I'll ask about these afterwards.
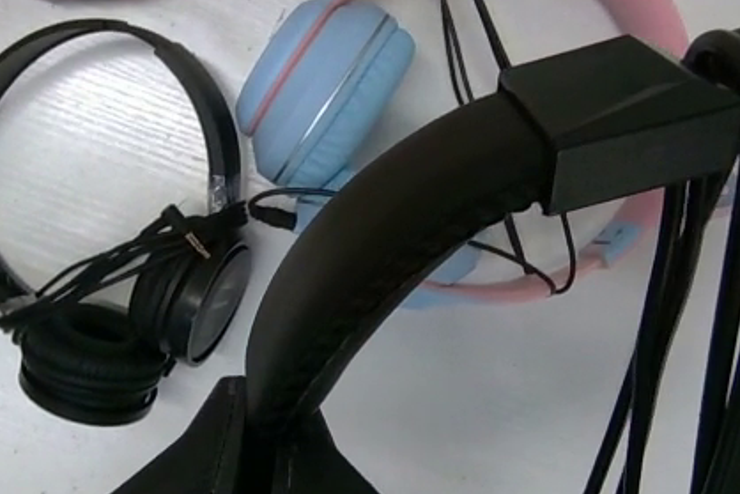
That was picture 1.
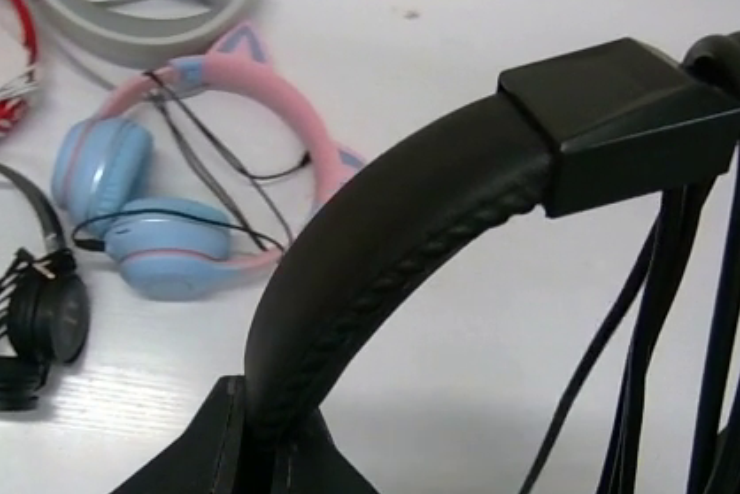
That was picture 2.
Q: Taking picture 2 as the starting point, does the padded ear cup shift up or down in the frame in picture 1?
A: Down.
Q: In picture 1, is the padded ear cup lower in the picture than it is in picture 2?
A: Yes.
